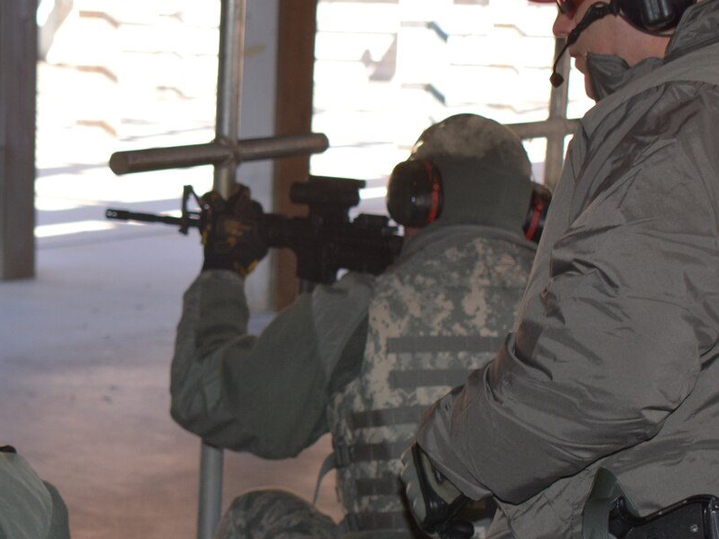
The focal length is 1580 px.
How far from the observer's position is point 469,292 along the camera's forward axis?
2.56 meters

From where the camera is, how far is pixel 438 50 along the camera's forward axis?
1335 centimetres

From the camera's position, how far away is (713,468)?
161 cm

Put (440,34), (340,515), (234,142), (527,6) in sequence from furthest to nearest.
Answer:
(527,6) → (440,34) → (340,515) → (234,142)

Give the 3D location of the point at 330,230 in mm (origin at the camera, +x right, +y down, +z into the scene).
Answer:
(-62, -83, 3366)

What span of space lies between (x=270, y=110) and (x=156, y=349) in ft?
4.76

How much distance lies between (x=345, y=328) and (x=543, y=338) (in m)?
1.02

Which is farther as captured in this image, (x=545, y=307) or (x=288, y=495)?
(x=288, y=495)

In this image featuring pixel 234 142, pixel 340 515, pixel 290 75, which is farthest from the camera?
pixel 290 75

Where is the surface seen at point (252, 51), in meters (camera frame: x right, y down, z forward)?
(-0.54, -1.09, 7.96)

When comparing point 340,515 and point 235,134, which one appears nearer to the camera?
point 235,134

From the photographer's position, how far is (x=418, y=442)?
1719 mm

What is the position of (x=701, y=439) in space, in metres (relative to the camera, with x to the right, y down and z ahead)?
(0.34, 0.17, 1.61)

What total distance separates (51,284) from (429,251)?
630 cm

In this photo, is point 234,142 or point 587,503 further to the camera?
point 234,142

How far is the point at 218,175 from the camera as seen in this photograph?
108 inches

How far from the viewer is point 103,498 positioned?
496 cm

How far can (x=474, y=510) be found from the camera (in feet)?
6.76

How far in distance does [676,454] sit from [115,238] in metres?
9.12

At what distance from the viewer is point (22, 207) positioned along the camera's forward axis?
28.2 feet

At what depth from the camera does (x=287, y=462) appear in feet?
19.0

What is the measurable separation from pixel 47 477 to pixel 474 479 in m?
3.78

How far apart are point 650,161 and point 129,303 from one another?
687 centimetres
